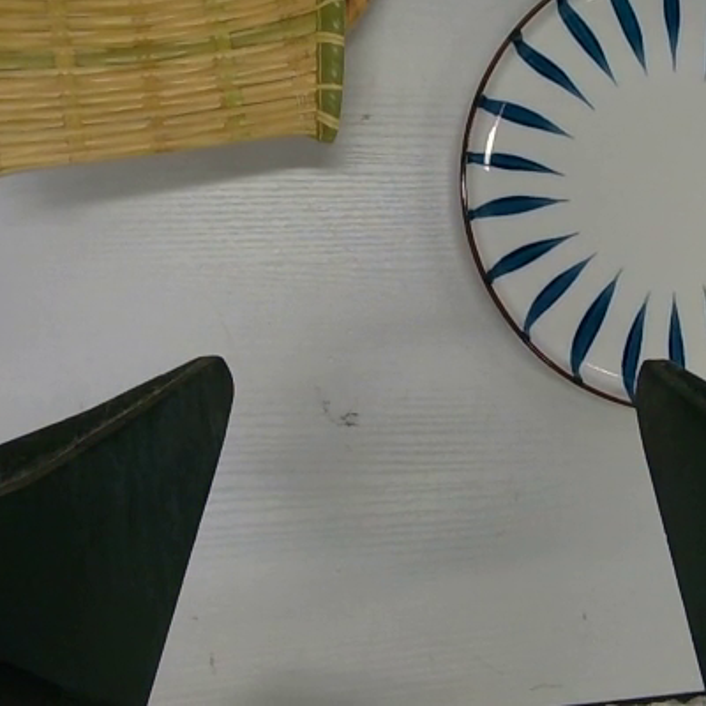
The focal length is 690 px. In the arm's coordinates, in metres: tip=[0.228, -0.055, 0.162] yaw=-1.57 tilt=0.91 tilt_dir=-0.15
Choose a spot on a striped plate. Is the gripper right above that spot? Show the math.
Striped plate: pixel (678, 177)
Going straight down, the gripper lands at: (382, 337)
Gap right in the picture ~ 0.134 m
Gap up in the picture ~ 0.073 m
Picture right, in the arm's axes = (cos(yaw), sin(yaw)) = (cos(-1.57), sin(-1.57)) = (0.001, -1.000)
Picture up, in the arm's axes = (-sin(yaw), cos(yaw)) = (1.000, 0.001)
Move = gap right * picture right + gap up * picture up = 0.134 * (0.001, -1.000) + 0.073 * (1.000, 0.001) = (0.073, -0.134) m
Goal = tip + move = (0.228, -0.055) + (0.073, -0.134) = (0.301, -0.189) m
Length of the move = sqrt(0.073**2 + (-0.134)**2) = 0.153 m
Lined up (within 0.02 m)? 0.153 >= 0.02, so no
